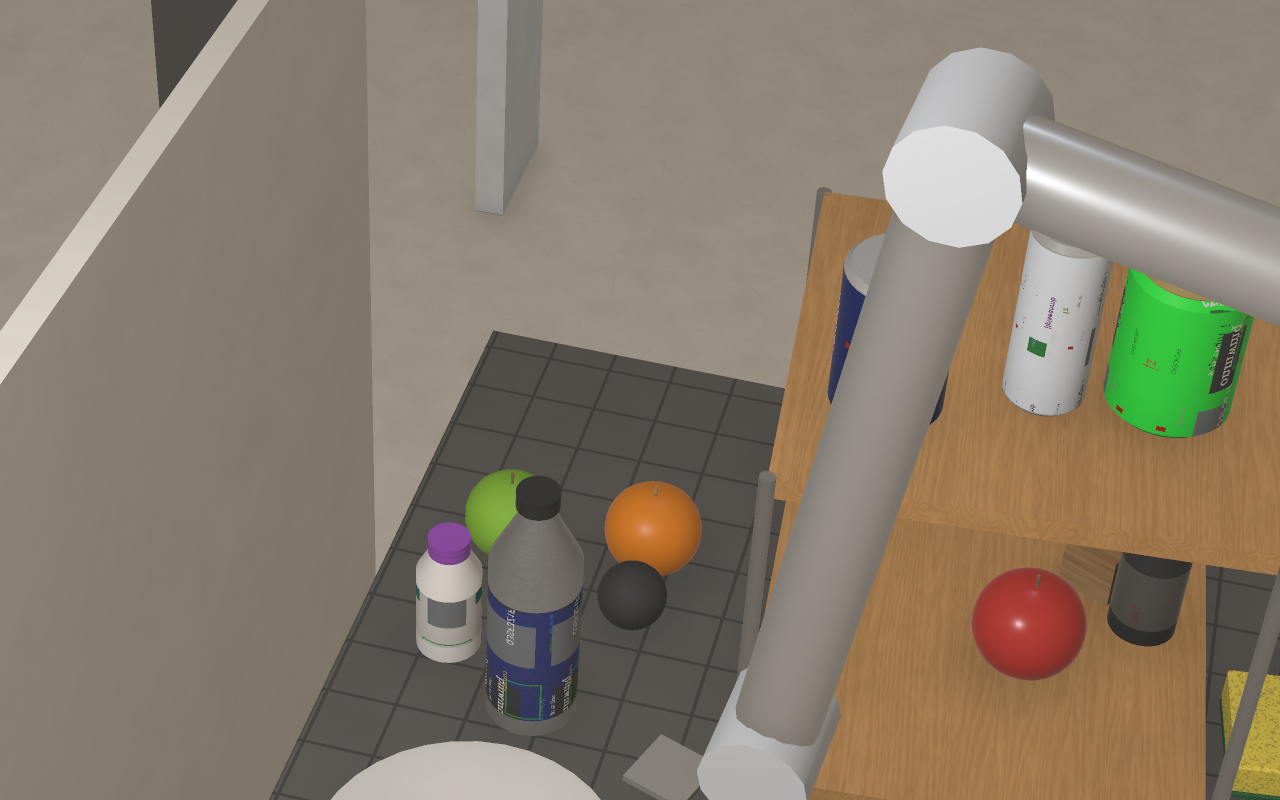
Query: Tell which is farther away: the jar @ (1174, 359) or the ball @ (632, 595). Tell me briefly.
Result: The ball, I'd say.
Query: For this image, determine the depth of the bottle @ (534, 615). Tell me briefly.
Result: The bottle @ (534, 615) sits about 1.74 m away.
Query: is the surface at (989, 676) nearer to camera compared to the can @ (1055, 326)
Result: no
